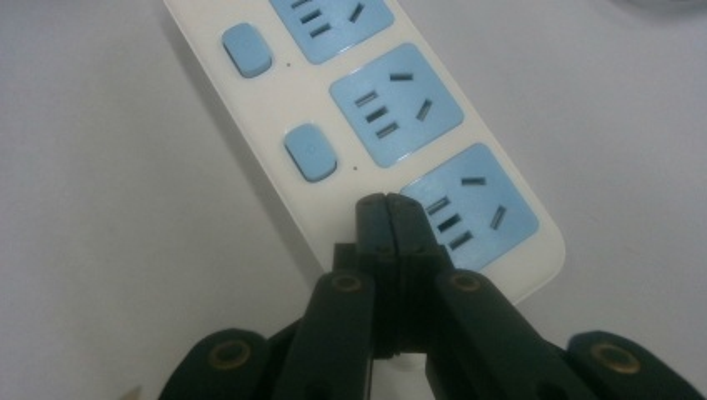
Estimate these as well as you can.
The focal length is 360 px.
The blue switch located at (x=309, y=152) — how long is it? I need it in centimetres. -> 1.9 cm
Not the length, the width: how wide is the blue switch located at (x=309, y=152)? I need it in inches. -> 0.5 in
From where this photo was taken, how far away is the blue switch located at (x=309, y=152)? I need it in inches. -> 4.5 in
